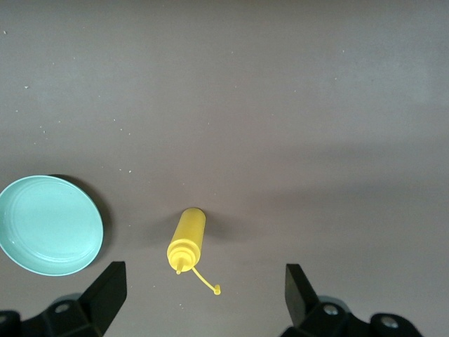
The yellow squeeze bottle sits 22.2 centimeters from the gripper's fingertips.
